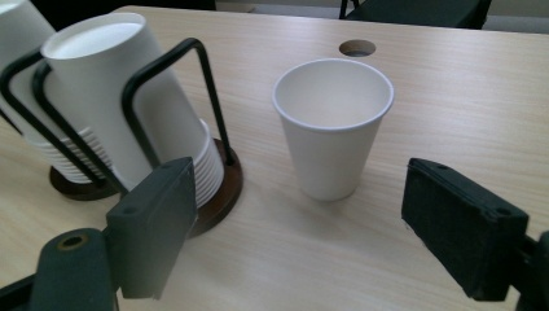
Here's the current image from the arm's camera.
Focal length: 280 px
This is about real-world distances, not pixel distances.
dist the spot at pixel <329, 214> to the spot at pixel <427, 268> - 7.4 centimeters
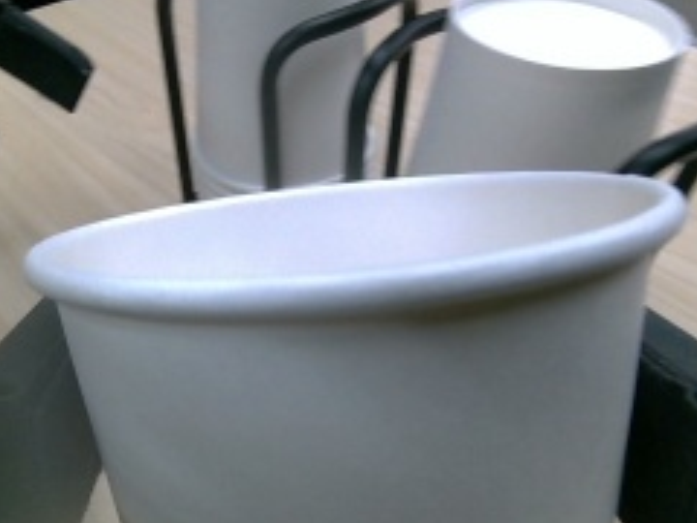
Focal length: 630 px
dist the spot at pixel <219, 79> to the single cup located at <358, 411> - 19.2 centimeters
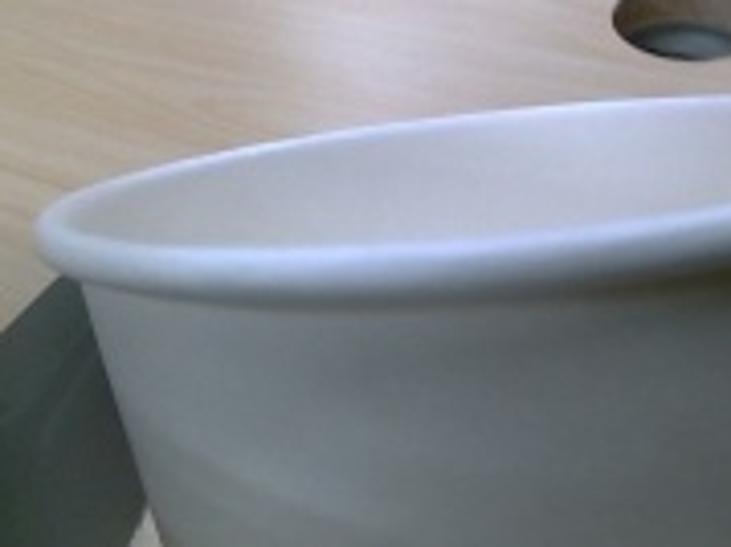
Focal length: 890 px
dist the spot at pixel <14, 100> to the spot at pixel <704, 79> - 23.0 centimeters
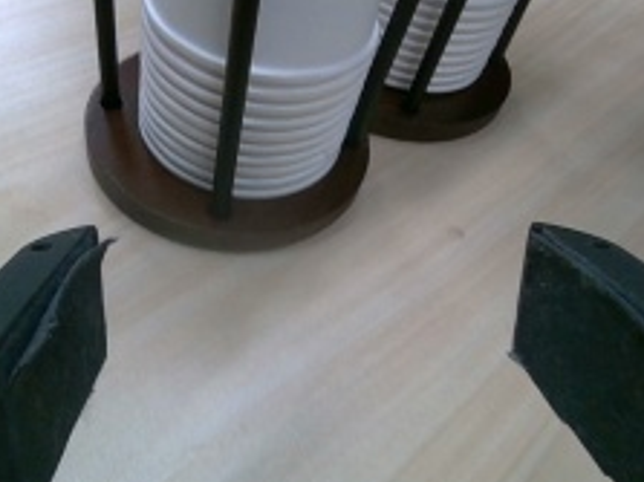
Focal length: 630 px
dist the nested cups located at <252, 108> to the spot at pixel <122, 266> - 6.6 centimeters
